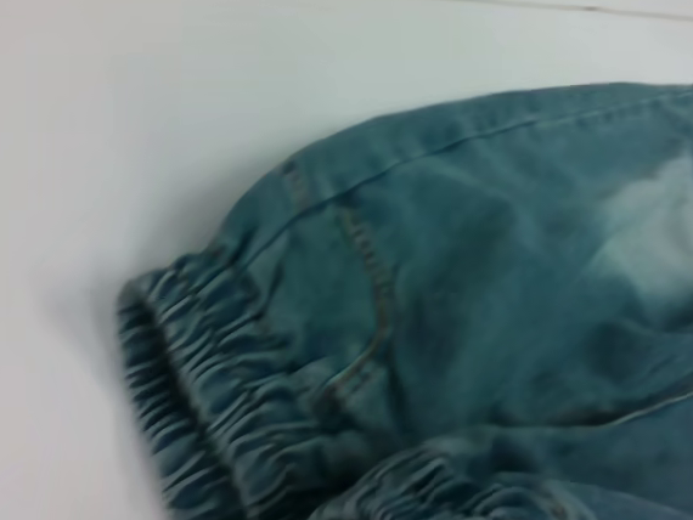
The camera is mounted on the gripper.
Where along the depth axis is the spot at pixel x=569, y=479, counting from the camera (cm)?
30.5 cm
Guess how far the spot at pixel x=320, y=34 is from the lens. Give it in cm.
42.2 cm
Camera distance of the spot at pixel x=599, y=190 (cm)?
43.8 cm
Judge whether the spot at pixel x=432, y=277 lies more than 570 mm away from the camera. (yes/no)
no
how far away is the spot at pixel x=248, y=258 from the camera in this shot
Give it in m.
0.294 m
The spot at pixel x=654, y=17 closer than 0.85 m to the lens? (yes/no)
yes
